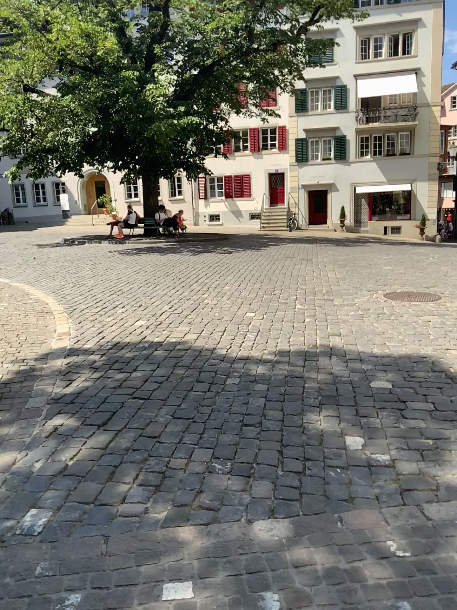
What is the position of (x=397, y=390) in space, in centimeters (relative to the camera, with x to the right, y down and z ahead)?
(130, 68, 392)

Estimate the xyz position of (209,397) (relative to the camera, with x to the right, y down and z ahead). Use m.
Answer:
(-0.15, 0.72, 3.87)

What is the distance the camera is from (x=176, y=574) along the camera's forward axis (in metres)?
2.03

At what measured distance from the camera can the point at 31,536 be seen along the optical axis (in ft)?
7.64

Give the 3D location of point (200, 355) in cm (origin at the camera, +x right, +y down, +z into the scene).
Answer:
(-28, 50, 489)

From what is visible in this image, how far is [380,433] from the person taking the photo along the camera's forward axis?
3.25 metres

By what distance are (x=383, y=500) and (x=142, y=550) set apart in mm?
1196

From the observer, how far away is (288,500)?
8.38ft

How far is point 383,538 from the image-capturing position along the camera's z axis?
2232 millimetres

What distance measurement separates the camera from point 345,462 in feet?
9.56

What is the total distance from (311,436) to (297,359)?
1.48 meters

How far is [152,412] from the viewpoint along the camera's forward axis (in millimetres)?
3627

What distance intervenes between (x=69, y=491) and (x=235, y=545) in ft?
3.30

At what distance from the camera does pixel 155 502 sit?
256 cm

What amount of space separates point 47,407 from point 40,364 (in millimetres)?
1081

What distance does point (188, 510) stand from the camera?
2488 mm

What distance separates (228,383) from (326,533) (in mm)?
1968
